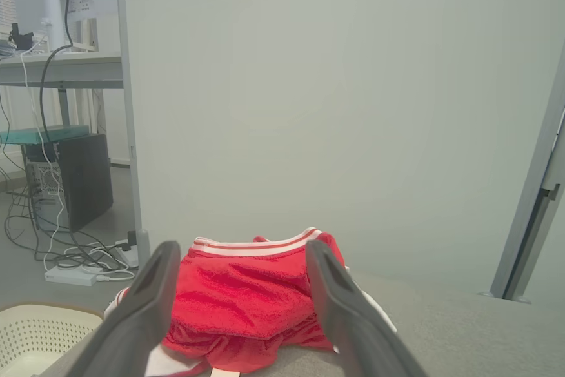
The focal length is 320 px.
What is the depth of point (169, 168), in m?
0.892
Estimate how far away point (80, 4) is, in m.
1.027
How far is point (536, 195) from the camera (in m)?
0.624
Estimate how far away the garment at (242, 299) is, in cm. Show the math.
True span ≈ 13.3 cm
Edge pixels: (238, 242), (249, 372)
Apparent span = √((249 − 238)² + (372 − 242)²) = 130 px
Depth = focal length × true span / apparent span = 320 × 13.3 / 130 = 32.7 cm
